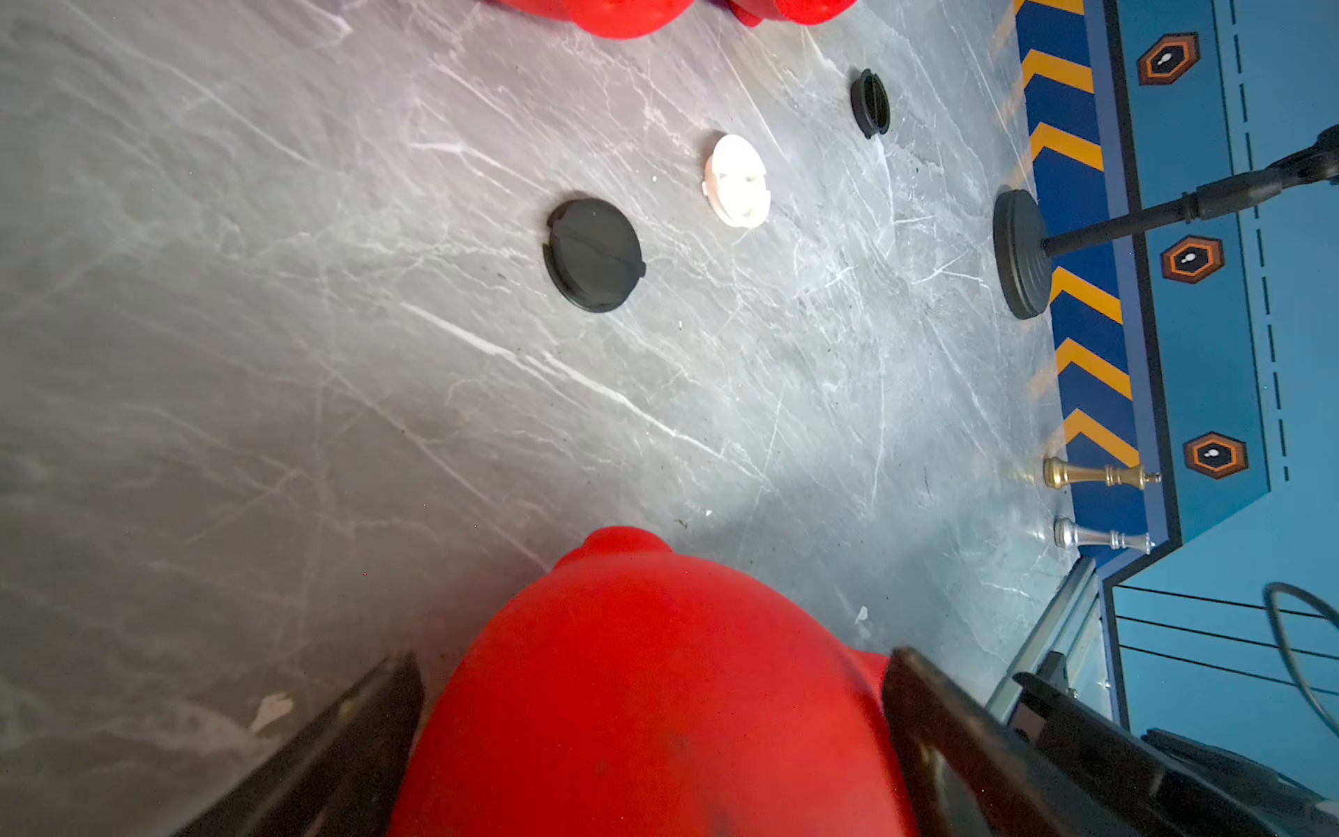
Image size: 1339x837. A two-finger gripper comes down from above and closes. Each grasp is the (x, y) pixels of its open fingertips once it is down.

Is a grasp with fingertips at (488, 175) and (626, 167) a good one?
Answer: No

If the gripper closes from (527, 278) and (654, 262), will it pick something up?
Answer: Yes

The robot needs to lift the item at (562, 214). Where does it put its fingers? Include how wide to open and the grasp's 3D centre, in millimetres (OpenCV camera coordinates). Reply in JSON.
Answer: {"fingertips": [[546, 170], [635, 333]], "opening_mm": 56, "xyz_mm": [-21, -49, 158]}

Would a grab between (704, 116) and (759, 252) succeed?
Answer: Yes

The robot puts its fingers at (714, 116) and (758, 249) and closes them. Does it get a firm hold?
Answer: Yes

